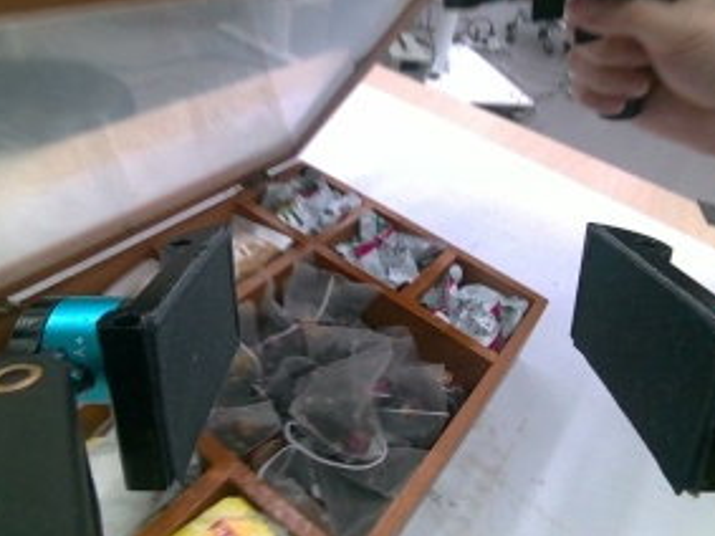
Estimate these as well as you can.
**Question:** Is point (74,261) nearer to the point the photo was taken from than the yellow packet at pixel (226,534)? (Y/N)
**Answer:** N.

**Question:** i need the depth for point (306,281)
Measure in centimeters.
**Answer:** Roughly 29.4 centimeters.

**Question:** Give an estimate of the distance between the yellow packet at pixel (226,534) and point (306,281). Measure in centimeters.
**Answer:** Roughly 13.3 centimeters.

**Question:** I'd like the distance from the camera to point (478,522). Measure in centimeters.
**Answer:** Roughly 26.7 centimeters.

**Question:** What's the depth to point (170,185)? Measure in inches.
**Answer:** Roughly 10.7 inches.

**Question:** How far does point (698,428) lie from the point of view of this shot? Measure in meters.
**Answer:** Roughly 0.075 meters.

